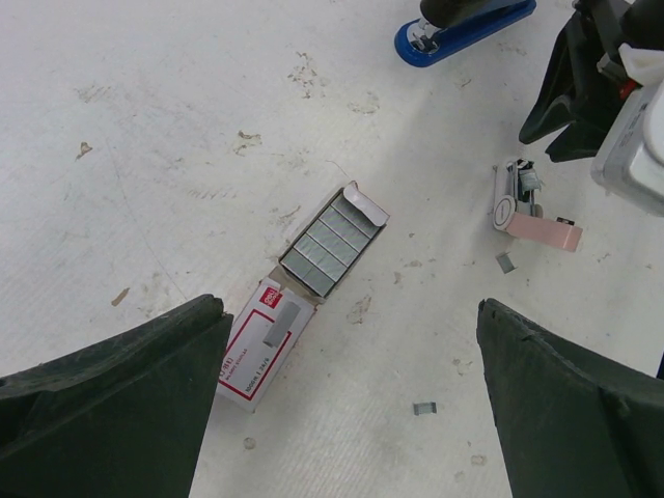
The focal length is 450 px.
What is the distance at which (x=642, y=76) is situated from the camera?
6.44 inches

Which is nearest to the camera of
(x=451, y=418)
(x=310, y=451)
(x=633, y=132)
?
(x=633, y=132)

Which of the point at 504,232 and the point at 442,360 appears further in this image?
the point at 504,232

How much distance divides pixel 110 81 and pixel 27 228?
105 mm

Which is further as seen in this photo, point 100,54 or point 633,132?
point 100,54

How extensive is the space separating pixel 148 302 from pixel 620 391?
24.7 centimetres

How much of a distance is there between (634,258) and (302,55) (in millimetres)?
310

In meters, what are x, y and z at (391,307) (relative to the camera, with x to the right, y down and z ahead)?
(0.040, 0.039, 0.294)

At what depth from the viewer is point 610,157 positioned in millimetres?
162

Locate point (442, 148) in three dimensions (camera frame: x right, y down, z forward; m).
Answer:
(0.084, -0.076, 0.337)

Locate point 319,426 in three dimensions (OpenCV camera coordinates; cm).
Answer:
(-0.7, 10.5, 26.5)

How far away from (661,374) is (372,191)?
0.266m

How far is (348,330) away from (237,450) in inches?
3.68

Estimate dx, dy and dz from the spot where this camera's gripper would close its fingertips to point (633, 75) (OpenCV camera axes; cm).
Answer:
(11.3, -8.7, 1.8)

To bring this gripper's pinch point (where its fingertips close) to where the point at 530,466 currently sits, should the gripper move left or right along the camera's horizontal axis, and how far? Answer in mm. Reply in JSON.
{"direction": "right", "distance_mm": 38}

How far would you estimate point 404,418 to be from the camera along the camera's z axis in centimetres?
27.7

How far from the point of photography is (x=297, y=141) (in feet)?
1.021

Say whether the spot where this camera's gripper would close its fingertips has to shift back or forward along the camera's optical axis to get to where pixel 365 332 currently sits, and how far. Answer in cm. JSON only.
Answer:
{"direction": "forward", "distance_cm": 13.7}

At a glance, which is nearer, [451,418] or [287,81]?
[451,418]

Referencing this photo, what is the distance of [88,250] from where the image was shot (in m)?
0.265

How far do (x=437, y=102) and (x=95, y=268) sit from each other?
0.865 ft

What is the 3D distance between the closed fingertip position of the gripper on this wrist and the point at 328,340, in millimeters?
137

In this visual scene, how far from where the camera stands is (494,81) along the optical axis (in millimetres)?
366

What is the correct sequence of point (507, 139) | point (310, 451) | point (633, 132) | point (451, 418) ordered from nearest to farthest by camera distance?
point (633, 132)
point (310, 451)
point (451, 418)
point (507, 139)

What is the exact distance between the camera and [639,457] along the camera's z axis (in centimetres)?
5.6

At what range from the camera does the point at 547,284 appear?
32.6 cm

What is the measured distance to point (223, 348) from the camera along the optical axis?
14.8cm
